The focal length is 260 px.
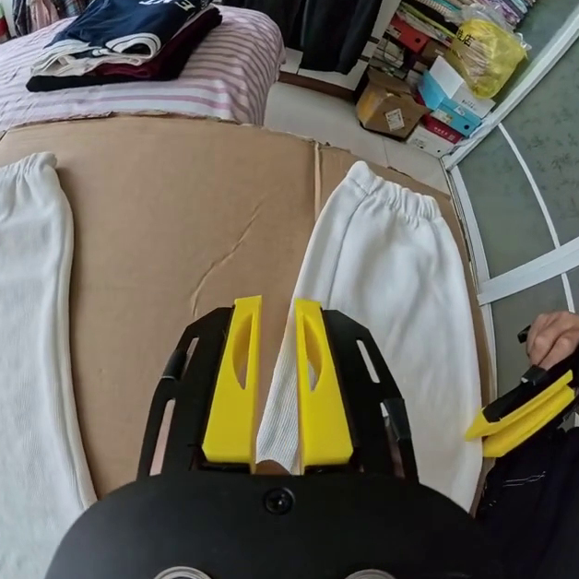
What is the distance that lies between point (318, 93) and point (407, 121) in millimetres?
717

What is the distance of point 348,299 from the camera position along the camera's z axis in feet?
0.896

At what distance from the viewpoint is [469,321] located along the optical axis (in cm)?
32.6

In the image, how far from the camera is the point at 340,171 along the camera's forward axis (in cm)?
35.0

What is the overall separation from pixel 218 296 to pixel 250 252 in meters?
0.059

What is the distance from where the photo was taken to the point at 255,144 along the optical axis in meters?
0.328

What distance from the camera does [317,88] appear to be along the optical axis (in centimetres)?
169.6

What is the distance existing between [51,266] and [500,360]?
6.069 ft

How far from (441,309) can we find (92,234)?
43.8 cm

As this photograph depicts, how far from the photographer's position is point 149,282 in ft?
0.767

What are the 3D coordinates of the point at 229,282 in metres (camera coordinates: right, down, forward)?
(-0.060, -0.007, 0.255)

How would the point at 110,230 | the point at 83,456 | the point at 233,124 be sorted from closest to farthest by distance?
1. the point at 83,456
2. the point at 110,230
3. the point at 233,124

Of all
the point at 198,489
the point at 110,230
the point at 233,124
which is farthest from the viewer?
the point at 233,124

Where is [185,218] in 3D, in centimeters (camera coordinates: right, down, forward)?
(-11.3, -7.9, 26.6)

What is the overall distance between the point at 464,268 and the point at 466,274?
11mm

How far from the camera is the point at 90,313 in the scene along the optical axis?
0.208 metres

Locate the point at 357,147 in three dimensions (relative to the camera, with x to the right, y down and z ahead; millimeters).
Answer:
(467, -949, 1581)

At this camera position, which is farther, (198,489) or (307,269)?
(307,269)

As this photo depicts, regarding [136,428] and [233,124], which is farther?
[233,124]

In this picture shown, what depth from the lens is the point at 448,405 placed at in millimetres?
278

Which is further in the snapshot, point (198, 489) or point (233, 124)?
point (233, 124)

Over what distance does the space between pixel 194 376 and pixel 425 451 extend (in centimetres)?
30.7

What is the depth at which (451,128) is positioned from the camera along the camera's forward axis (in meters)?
1.502
